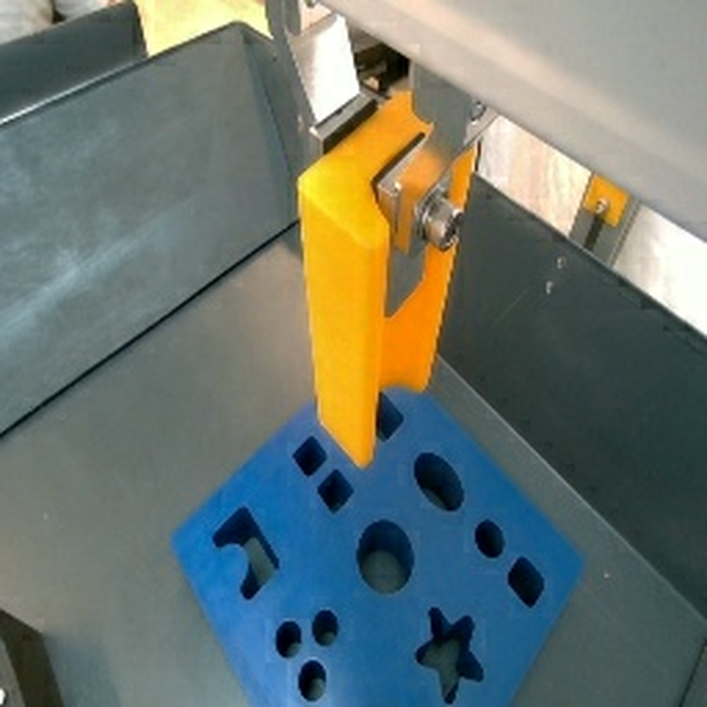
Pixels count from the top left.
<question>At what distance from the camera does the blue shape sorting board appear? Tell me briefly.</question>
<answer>Roughly 31.9 centimetres.</answer>
